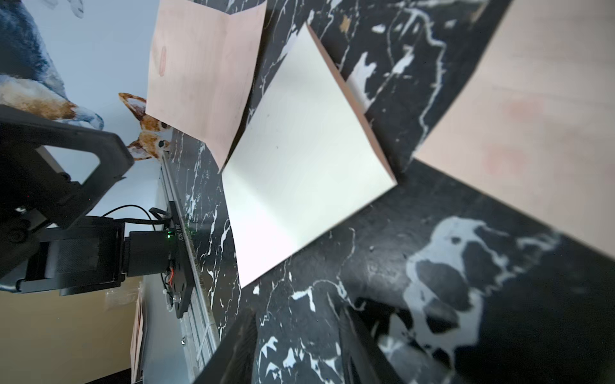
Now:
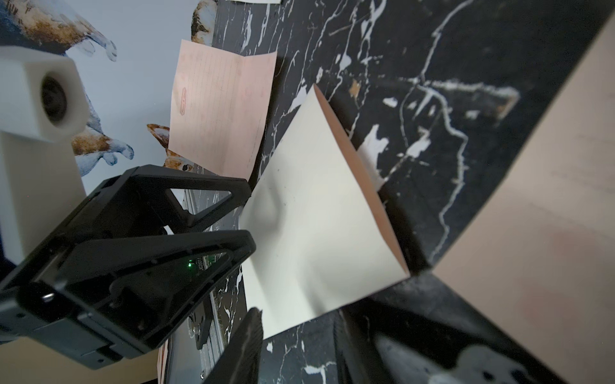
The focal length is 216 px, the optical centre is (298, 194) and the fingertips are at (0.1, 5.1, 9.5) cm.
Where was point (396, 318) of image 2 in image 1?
[379, 221]
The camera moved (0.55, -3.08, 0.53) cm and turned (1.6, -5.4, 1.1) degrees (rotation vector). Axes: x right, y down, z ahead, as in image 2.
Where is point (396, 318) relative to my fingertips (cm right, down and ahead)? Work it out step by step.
Match in image 1: (379, 221)
Lens distortion: small
Corrected for the turn = (379, 221) rotated by (-1.6, 5.4, -1.1) degrees = (404, 227)
Shift in y = 227 − 318 = -91 px
Pixels from centre = 227 − 194 = 33 px
Depth = (focal length × move down − pixels from centre × move ahead) / shift = (216 × (-3.08) − 33 × 0.53) / (-91) = (-665.28 − 17.49) / (-91) = -682.77 / (-91) = 7.5 cm
Right of the camera ≈ 3.4 cm
Down from the camera ≈ 4.0 cm
Offset = (right, down, depth) − fingertips = (3.4, 4.0, 7.5) − (0.1, 5.1, 9.5) = (3.3, -1.1, -2.0) cm
Between the fingers? no
